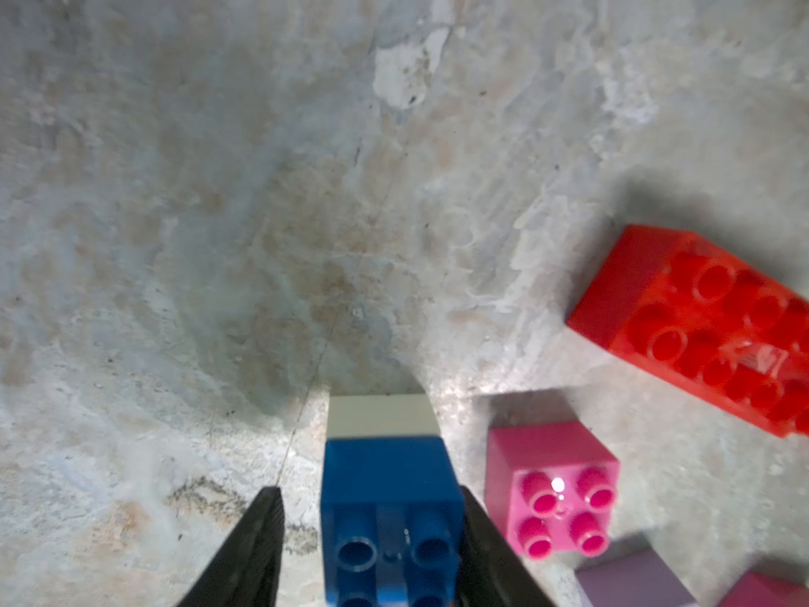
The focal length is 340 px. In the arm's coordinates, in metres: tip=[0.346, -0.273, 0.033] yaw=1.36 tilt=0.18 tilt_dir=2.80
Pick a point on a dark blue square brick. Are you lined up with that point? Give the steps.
Dark blue square brick: at (387, 488)
Spot straight below the gripper: (361, 501)
Gap right in the image ≈ 0.006 m
Gap up in the image ≈ 0.014 m
Image right, in the arm's axes = (cos(yaw), sin(yaw)) = (cos(1.36), sin(1.36)) = (0.209, 0.978)
Image up, in the arm's axes = (-sin(yaw), cos(yaw)) = (-0.978, 0.209)
Move = gap right × image right + gap up × image up = 0.006 × (0.209, 0.978) + 0.014 × (-0.978, 0.209) = (-0.012, 0.009) m
Target = tip + move = (0.346, -0.273) + (-0.012, 0.009) = (0.334, -0.264) m
Length of the move = √((-0.012)² + 0.009²) = 0.015 m
Lined up (within 0.02 m)? 0.015 < 0.02, so yes
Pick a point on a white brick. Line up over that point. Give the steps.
White brick: at (378, 415)
Spot straight below the gripper: (361, 501)
Gap right in the image ≈ 0.006 m
Gap up in the image ≈ 0.017 m
Image right, in the arm's axes = (cos(yaw), sin(yaw)) = (cos(1.36), sin(1.36)) = (0.209, 0.978)
Image up, in the arm's axes = (-sin(yaw), cos(yaw)) = (-0.978, 0.209)
Move = gap right × image right + gap up × image up = 0.006 × (0.209, 0.978) + 0.017 × (-0.978, 0.209) = (-0.015, 0.009) m
Target = tip + move = (0.346, -0.273) + (-0.015, 0.009) = (0.331, -0.264) m
Length of the move = √((-0.015)² + 0.009²) = 0.017 m
Lined up already (within 0.02 m)? 0.017 < 0.02, so yes
